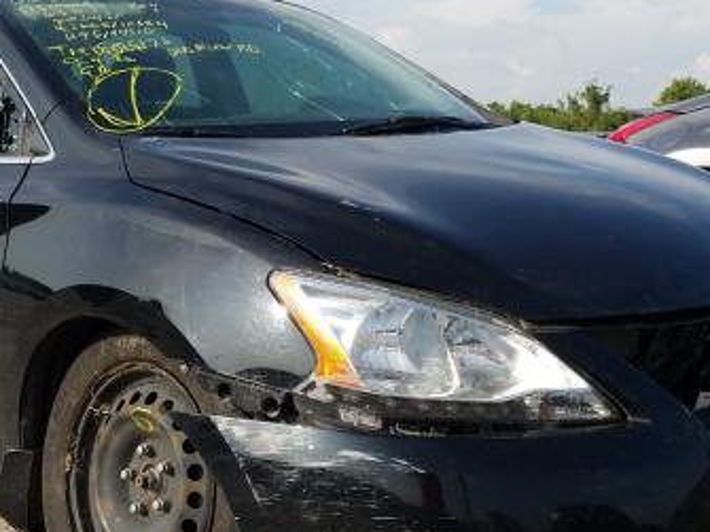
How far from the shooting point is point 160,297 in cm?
230

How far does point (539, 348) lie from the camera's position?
6.97 feet

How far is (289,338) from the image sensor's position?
2.13 metres

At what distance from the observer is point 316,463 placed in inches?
80.6

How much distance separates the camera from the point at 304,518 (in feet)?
6.71

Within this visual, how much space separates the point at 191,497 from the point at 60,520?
0.44m

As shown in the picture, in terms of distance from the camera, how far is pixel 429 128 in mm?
3275

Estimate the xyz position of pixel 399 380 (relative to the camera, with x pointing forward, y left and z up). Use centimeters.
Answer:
(207, -8, -19)

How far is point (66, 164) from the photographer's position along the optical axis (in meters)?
2.68

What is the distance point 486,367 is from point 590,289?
298 mm

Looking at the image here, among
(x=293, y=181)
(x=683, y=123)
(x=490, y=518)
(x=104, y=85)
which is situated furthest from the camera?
(x=683, y=123)

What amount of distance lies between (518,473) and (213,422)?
0.55 metres

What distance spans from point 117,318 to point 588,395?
92 centimetres

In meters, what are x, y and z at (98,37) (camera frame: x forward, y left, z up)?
(3.13, 0.67, 0.60)

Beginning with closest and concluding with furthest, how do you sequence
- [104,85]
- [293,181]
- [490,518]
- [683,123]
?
1. [490,518]
2. [293,181]
3. [104,85]
4. [683,123]

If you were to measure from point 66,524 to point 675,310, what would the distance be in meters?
1.34

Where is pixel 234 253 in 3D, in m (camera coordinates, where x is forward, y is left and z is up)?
(2.24, 0.23, 0.02)

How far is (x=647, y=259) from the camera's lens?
2.43 metres

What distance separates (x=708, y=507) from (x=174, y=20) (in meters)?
2.04

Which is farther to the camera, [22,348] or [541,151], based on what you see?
[541,151]

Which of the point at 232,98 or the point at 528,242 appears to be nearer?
the point at 528,242

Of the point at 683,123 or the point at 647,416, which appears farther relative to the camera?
the point at 683,123

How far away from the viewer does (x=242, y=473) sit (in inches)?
82.7
